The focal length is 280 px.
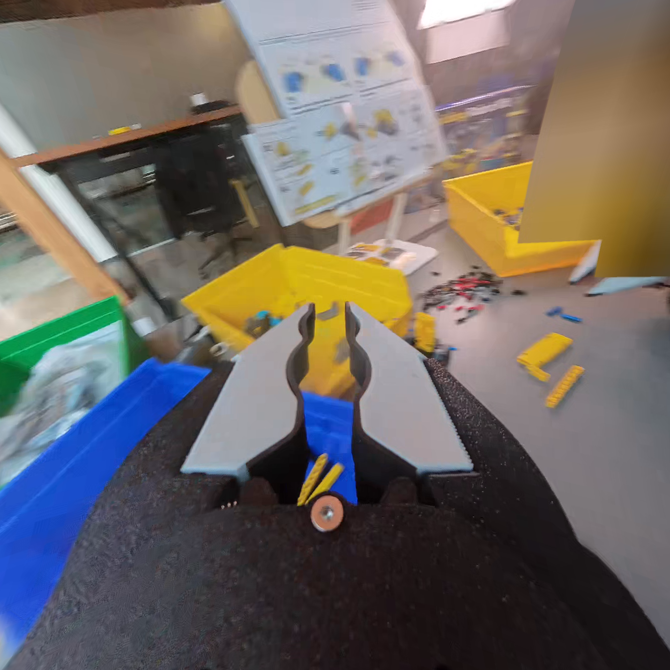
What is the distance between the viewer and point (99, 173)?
1285 millimetres

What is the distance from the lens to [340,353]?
414mm

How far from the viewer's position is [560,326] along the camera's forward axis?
0.397m

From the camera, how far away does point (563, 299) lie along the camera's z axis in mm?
436

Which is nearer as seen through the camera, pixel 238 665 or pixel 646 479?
pixel 238 665

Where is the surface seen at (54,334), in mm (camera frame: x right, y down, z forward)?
(-494, -2, 495)

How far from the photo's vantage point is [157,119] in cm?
289.1

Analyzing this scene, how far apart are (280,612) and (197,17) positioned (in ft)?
14.463

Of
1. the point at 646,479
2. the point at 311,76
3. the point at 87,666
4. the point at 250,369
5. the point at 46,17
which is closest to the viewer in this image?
the point at 87,666

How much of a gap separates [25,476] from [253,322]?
1.063 ft

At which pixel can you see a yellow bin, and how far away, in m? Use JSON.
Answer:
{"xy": [290, 282], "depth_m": 0.589}

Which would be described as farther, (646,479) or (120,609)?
(646,479)

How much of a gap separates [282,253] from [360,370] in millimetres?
494

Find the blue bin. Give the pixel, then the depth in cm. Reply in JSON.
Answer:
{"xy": [72, 453], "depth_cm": 28.7}

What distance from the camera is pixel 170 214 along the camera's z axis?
223.7 centimetres

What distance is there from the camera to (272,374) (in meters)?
0.090

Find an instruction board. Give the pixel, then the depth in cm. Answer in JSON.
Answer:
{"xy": [344, 119], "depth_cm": 42.3}

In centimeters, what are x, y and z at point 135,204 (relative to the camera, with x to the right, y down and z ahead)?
(-231.9, -151.7, 326.2)

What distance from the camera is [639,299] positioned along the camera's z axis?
0.406 meters

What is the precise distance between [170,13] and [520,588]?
171.71 inches
